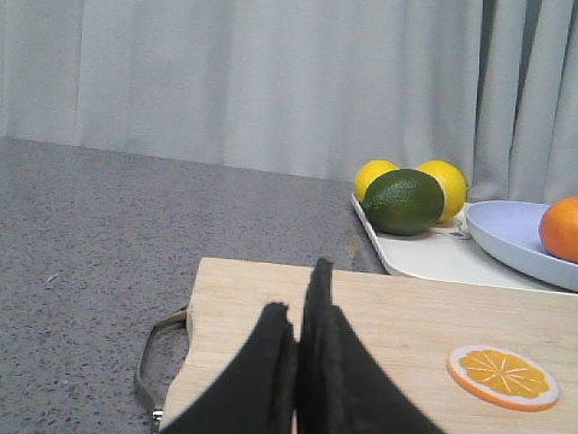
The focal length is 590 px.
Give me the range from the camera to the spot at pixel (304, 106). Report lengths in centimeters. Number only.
76.6
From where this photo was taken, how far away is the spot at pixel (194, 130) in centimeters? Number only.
76.7
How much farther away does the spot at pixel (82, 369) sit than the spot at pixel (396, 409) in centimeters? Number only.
22.1
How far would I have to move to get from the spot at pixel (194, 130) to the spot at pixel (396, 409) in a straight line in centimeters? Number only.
71.3
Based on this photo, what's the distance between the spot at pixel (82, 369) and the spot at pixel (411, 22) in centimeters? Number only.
60.2
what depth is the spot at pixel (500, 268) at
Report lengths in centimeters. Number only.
53.0
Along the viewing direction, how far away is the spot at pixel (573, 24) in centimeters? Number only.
76.1
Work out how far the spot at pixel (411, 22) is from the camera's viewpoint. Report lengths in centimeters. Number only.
74.1
